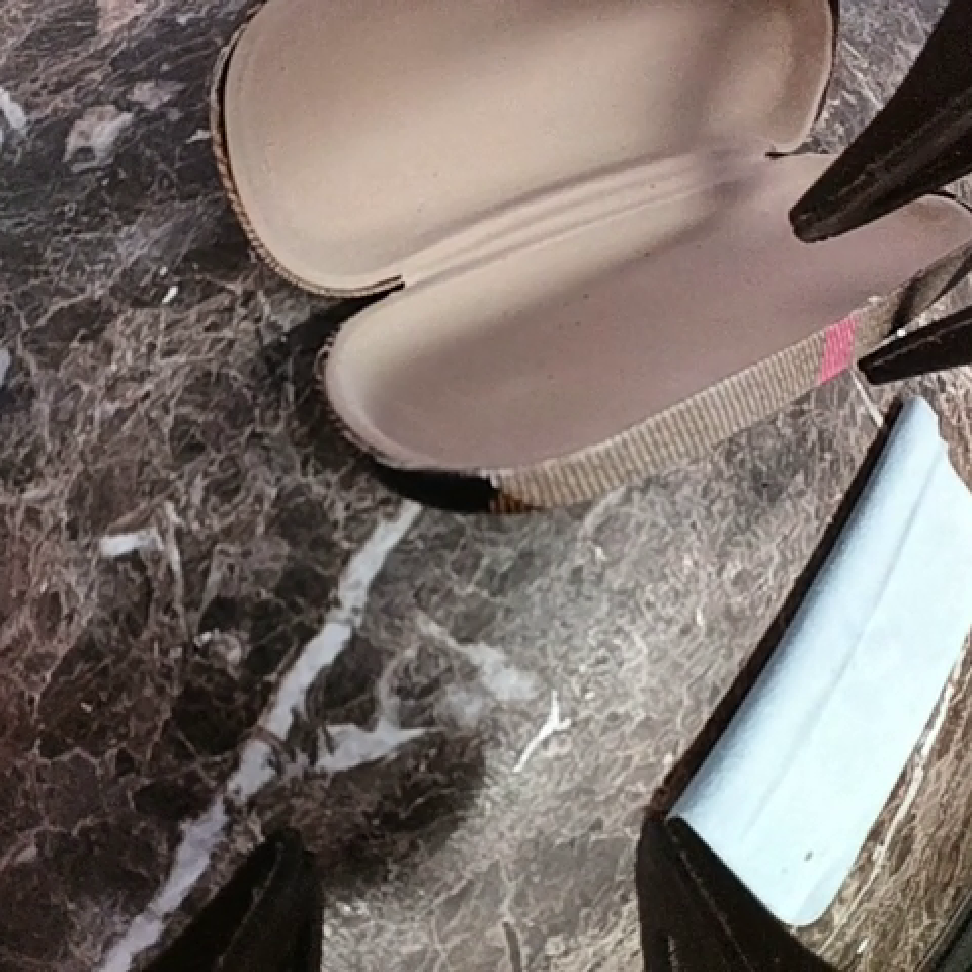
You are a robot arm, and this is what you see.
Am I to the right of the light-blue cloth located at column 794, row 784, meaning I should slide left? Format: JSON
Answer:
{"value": false}
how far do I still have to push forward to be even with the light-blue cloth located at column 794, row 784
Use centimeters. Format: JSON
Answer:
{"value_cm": 4.1}
